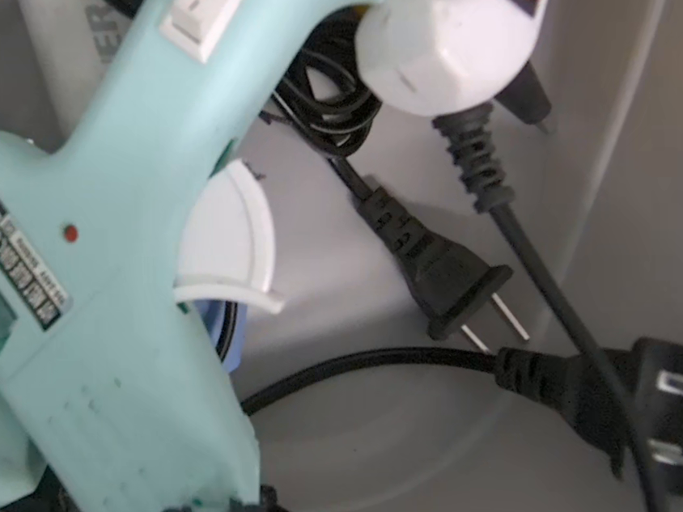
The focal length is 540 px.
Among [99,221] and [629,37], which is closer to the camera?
[99,221]

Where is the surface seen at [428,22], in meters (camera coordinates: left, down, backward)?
(-0.014, -0.039, -0.100)

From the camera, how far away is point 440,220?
18.0cm

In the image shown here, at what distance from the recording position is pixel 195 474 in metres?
0.10

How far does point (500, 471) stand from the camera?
0.532ft

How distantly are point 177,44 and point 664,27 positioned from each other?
12.1 cm

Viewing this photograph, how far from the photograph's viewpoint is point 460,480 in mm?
167

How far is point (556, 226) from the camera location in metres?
0.17

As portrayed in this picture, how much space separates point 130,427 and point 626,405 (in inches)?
3.36

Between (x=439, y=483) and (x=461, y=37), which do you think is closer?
(x=461, y=37)

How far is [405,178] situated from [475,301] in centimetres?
3.9

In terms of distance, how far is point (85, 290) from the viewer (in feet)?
0.30

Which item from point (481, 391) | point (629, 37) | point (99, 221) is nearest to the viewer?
point (99, 221)

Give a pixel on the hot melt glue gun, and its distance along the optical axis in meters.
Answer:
(150, 156), 0.089 meters

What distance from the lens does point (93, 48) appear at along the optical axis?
0.374 feet

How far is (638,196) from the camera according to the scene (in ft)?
0.50

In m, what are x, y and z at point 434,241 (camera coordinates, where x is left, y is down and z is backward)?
(-0.025, -0.005, -0.171)

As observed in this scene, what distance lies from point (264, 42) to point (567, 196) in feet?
0.36
